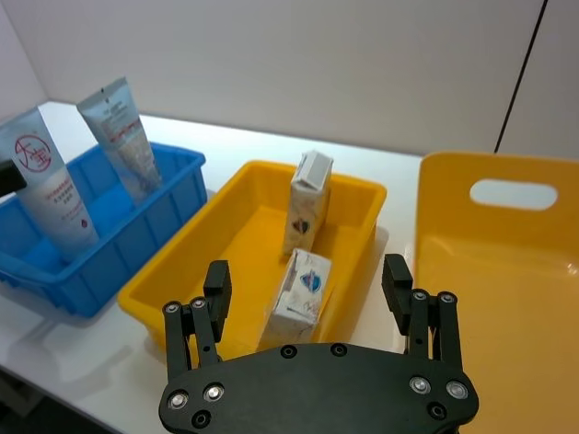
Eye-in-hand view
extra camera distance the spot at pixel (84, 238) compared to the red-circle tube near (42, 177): 6.2 cm
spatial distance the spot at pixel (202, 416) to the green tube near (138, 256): not visible
